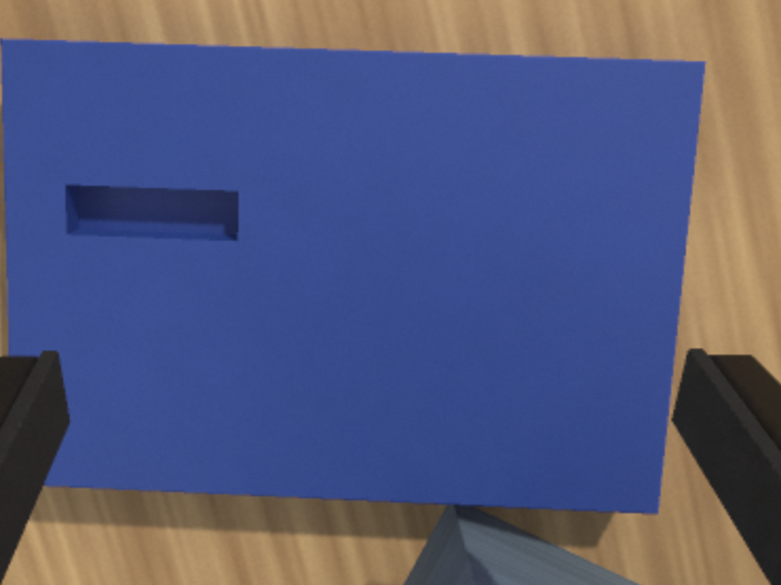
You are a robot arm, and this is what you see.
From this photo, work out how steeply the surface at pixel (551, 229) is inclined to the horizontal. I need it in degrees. 0°
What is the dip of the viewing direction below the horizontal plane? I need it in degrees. 76°
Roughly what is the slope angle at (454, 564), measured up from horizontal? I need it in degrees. 90°
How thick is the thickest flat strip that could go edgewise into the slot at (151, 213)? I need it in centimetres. 1 centimetre
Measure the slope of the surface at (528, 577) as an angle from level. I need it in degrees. 90°
